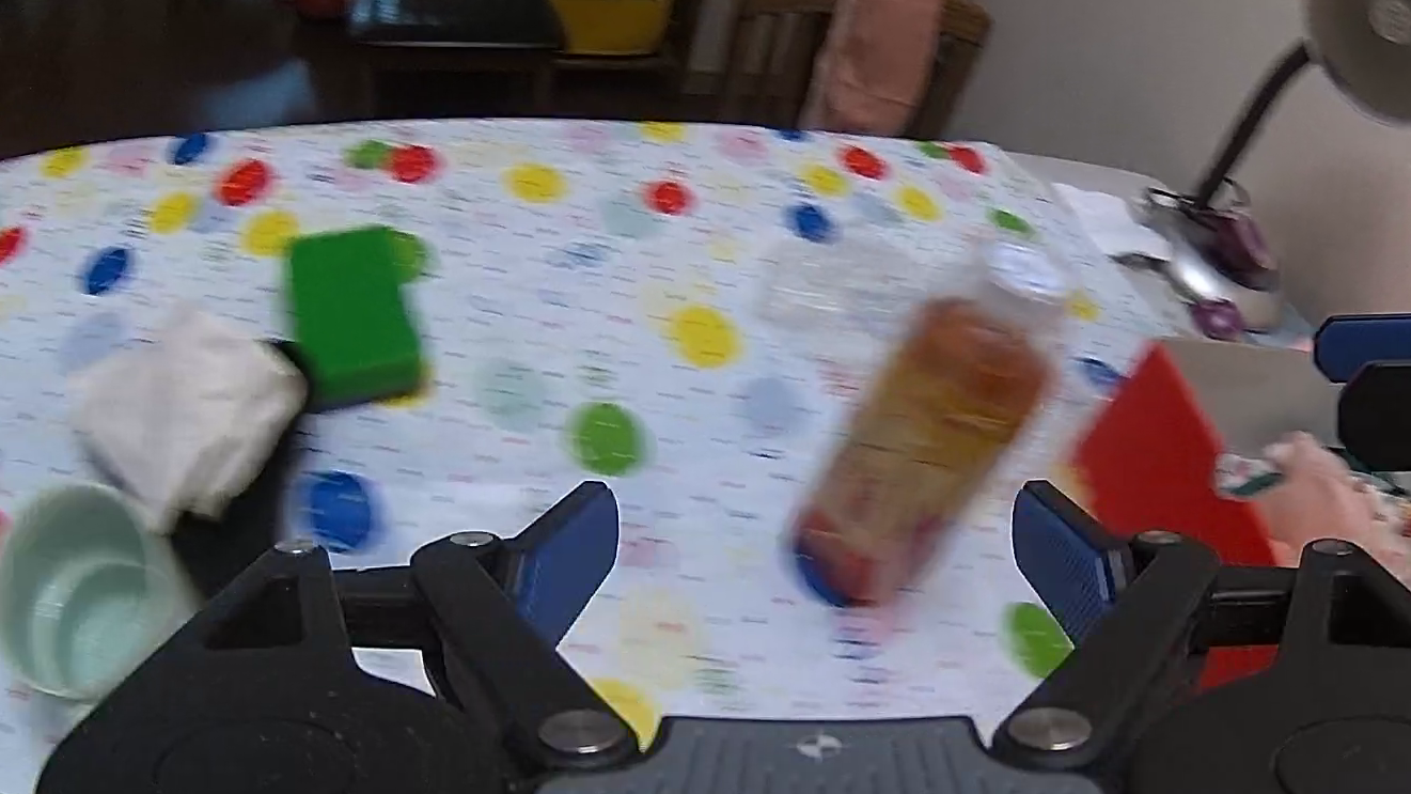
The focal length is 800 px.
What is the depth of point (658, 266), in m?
0.497
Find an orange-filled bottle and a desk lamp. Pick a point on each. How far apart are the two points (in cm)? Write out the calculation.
Orange-filled bottle: at (933, 426), depth ≈ 28.9 cm
Desk lamp: at (1381, 42), depth ≈ 46.2 cm
Gap across the image ≈ 44.6 cm
Depth gap = 46.2 − 28.9 = 17.3 cm
Total distance = √(gap across the image² + depth gap²) = √(44.6² + 17.3²) = 47.8 cm
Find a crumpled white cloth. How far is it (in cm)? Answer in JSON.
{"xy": [183, 416], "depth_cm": 25.2}
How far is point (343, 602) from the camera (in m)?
0.078
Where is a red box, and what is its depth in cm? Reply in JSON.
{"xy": [1146, 448], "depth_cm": 40.2}
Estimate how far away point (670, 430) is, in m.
0.402
